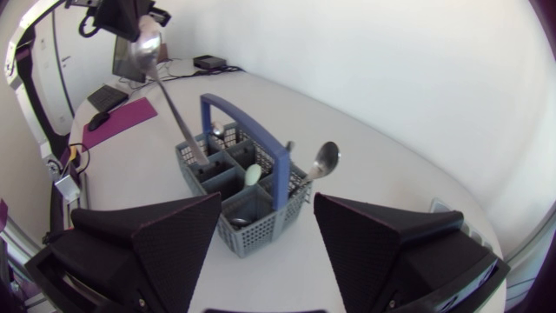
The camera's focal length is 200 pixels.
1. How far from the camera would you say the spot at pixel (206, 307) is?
225 mm
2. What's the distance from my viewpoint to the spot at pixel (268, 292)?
257 mm
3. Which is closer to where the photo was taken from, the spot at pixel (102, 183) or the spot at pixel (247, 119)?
the spot at pixel (247, 119)
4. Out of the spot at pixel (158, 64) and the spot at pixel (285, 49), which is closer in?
the spot at pixel (285, 49)
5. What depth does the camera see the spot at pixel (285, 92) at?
856 mm
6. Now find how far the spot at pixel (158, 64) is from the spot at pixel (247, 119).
1452 mm
